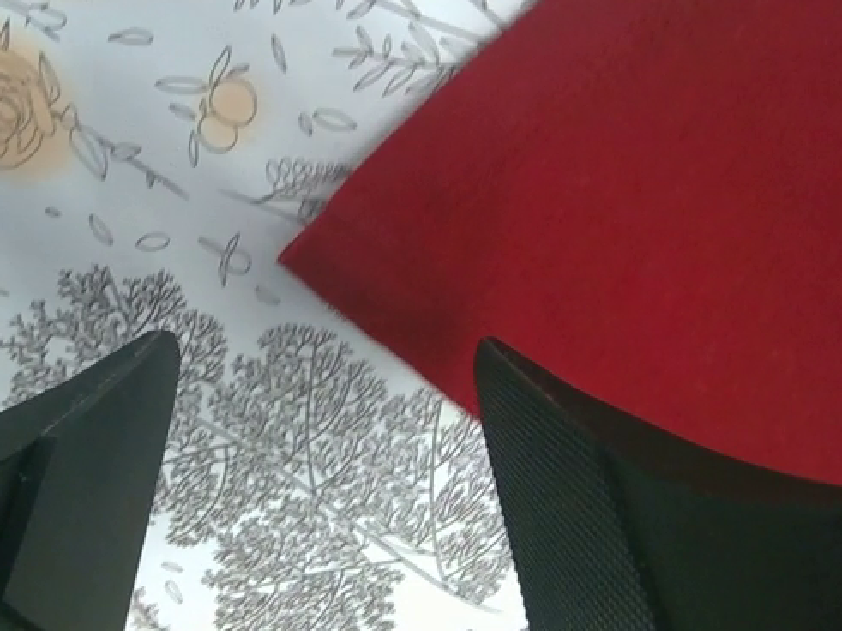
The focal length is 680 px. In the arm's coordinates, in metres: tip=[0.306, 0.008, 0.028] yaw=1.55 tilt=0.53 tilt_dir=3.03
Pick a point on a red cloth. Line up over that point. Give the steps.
Red cloth: at (638, 196)
Going straight down, the gripper lands at: (317, 323)
Offset right in the picture ≈ 0.072 m
Offset up in the picture ≈ 0.033 m
Picture right, in the arm's axes = (cos(yaw), sin(yaw)) = (cos(1.55), sin(1.55)) = (0.021, 1.000)
Picture up, in the arm's axes = (-sin(yaw), cos(yaw)) = (-1.000, 0.021)
Move = offset right · picture right + offset up · picture up = 0.072 · (0.021, 1.000) + 0.033 · (-1.000, 0.021) = (-0.031, 0.073) m
Target = tip + move = (0.306, 0.008) + (-0.031, 0.073) = (0.275, 0.081) m
Distance to move = √((-0.031)² + 0.073²) = 0.079 m
Lined up before the move (within 0.02 m)? 0.079 ≥ 0.02, so no
